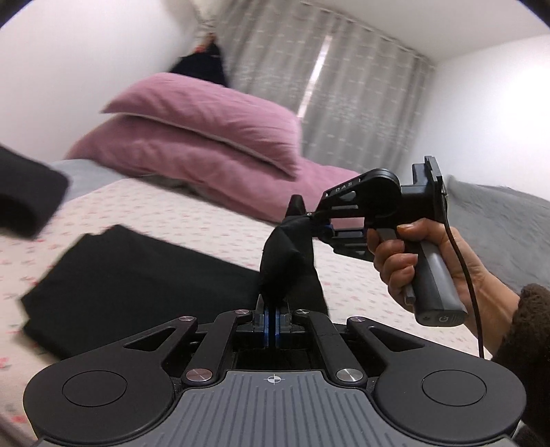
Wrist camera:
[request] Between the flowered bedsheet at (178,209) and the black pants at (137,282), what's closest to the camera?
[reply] black pants
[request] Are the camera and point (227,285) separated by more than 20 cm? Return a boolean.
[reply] true
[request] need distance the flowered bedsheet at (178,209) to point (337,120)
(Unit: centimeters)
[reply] 220.9
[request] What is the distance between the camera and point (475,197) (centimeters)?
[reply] 139.0
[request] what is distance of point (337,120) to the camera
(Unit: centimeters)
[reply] 228.8
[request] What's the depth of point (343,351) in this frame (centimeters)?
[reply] 6.9
